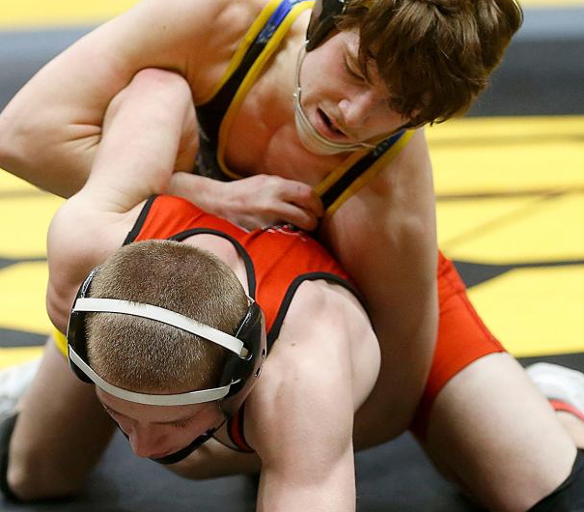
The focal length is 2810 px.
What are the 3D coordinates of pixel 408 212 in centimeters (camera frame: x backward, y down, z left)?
(-545, -9, -23)

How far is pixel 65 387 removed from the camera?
6.03m

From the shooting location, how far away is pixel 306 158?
550 cm

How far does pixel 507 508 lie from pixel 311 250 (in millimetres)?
718

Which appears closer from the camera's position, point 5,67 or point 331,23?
point 331,23

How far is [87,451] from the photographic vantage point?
20.2 ft

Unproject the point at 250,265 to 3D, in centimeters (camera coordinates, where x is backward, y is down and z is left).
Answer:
(-491, 2, 7)

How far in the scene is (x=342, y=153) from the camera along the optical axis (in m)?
5.38

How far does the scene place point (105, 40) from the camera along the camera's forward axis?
5608mm

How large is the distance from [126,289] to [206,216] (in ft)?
3.15

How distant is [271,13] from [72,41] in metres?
10.5

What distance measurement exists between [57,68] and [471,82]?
1.16 metres

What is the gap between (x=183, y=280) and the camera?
13.9 feet

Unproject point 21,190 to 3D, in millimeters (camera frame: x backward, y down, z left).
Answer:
(-11349, -264, 1093)

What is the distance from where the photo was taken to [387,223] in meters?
5.41

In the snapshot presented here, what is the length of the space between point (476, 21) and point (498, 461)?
1186 mm

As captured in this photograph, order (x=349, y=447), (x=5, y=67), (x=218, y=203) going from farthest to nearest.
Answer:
(x=5, y=67) > (x=218, y=203) > (x=349, y=447)

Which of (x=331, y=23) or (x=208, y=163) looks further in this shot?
(x=208, y=163)

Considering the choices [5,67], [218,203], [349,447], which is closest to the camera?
[349,447]

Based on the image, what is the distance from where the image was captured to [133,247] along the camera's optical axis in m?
4.36

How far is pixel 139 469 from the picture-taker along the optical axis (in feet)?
21.7

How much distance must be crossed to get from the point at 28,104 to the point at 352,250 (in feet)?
2.48

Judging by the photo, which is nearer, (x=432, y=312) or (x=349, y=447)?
(x=349, y=447)
